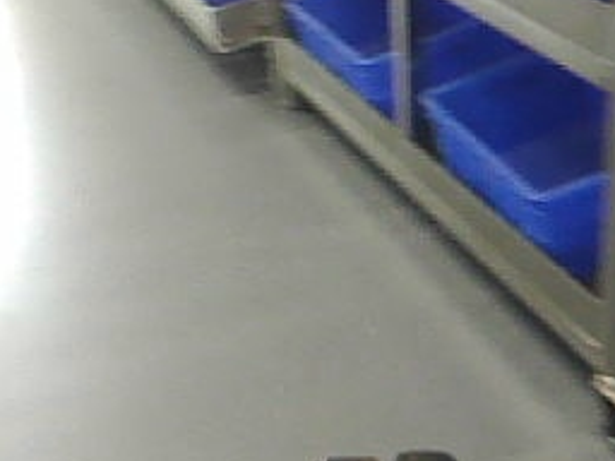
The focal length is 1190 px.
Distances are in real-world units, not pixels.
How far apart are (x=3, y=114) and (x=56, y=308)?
0.936 m

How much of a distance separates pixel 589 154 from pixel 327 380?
0.576 metres

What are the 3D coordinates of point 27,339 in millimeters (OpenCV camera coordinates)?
(-447, 176, 1937)

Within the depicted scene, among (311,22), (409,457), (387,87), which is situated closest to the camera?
(409,457)

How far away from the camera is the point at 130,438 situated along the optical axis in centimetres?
168.9

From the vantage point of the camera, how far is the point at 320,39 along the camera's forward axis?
7.823 feet

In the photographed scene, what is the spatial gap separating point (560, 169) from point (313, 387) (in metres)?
0.535

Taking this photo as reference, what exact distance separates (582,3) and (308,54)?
1.140m

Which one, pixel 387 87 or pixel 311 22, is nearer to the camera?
pixel 387 87

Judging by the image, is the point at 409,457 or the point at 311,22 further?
the point at 311,22

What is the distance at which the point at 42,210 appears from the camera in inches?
92.81

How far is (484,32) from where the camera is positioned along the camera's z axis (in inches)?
81.19

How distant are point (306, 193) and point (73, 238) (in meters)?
0.454

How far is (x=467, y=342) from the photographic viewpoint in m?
1.850

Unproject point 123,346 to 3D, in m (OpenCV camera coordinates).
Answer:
(-0.289, 0.185, 1.898)

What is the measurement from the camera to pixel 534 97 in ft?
6.591

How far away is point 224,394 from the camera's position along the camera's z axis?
176.3 centimetres

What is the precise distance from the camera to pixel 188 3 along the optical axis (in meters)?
2.840

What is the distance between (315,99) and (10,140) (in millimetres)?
692

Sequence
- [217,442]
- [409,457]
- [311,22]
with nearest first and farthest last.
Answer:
[409,457] < [217,442] < [311,22]

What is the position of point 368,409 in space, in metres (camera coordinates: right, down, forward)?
(0.088, 0.259, 1.710)

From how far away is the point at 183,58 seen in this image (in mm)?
3066
